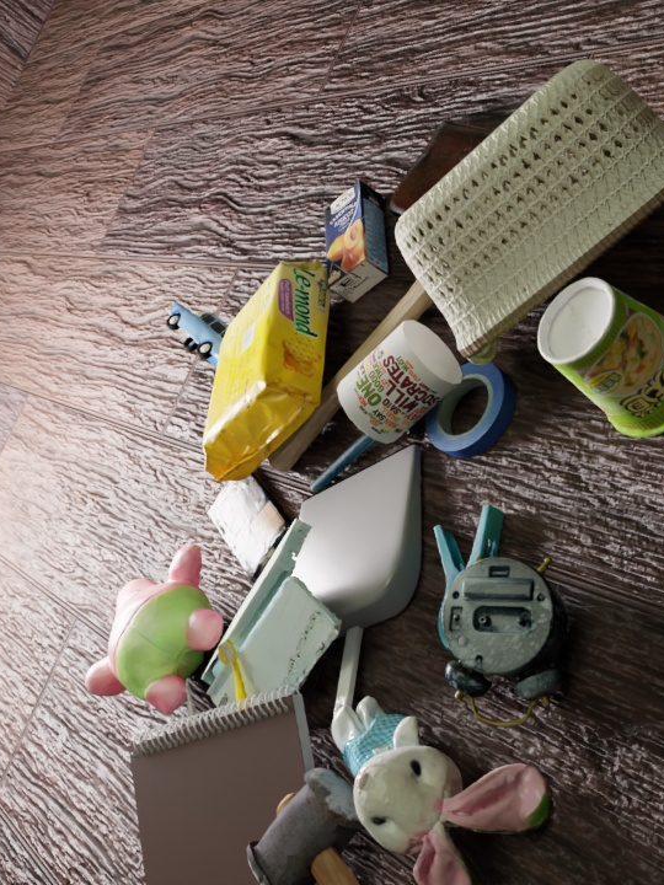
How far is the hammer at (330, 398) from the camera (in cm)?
114.8
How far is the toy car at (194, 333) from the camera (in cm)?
139.0
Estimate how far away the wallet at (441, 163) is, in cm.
119.1
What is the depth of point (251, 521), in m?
1.204
